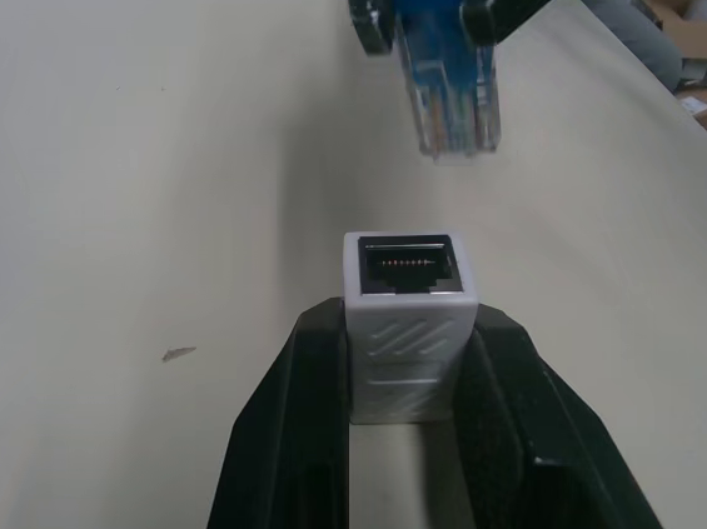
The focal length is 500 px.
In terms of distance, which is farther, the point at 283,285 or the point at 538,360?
the point at 283,285

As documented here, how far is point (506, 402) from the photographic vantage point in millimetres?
64

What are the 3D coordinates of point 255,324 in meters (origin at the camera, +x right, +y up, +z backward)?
(-0.022, -0.014, -0.114)

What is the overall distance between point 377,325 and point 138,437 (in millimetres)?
57

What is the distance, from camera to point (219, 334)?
0.369 ft

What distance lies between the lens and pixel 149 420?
100mm

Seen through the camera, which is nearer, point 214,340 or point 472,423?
point 472,423

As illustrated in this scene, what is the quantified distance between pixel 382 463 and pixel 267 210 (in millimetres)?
80

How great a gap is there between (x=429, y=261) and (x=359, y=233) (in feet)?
0.047

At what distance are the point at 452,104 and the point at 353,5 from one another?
0.022 meters

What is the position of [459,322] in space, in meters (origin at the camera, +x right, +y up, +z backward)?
(0.017, -0.009, -0.077)

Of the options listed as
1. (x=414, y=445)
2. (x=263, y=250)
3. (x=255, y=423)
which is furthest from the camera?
(x=263, y=250)

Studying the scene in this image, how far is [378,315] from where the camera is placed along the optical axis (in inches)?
3.02

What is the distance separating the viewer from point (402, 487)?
0.090 m

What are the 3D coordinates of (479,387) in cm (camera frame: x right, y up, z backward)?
(1.8, -1.8, -7.2)

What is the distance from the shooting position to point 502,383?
0.066m

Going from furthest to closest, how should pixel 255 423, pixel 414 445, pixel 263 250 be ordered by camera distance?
1. pixel 263 250
2. pixel 414 445
3. pixel 255 423

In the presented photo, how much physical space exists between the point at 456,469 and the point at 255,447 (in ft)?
0.151

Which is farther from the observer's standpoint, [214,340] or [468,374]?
[214,340]

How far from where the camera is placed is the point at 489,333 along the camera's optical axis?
0.077m

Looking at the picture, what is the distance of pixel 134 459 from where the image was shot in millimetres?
96

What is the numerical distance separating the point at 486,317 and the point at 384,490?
0.037 metres

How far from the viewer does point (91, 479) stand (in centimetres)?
9.4
